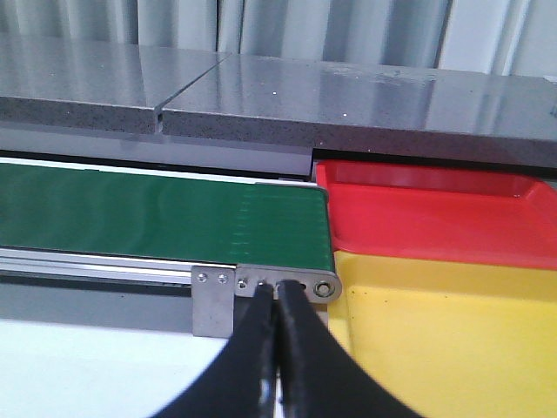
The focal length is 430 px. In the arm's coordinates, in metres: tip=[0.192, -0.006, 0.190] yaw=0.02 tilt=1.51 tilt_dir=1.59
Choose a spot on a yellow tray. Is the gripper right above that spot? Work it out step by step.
Yellow tray: pixel (452, 331)
Going straight down, the gripper lands: below the picture
Gap right in the picture ~ 0.148 m
Gap up in the picture ~ 0.198 m
Picture right, in the arm's axes = (cos(yaw), sin(yaw)) = (cos(0.02), sin(0.02)) = (1.000, 0.020)
Picture up, in the arm's axes = (-sin(yaw), cos(yaw)) = (-0.020, 1.000)
Move = gap right * picture right + gap up * picture up = 0.148 * (1.000, 0.020) + 0.198 * (-0.020, 1.000) = (0.144, 0.201) m
New position = tip + move = (0.192, -0.006) + (0.144, 0.201) = (0.336, 0.195) m
Distance to move = sqrt(0.144**2 + 0.201**2) = 0.247 m
Lined up (within 0.02 m)? 0.247 >= 0.02, so no
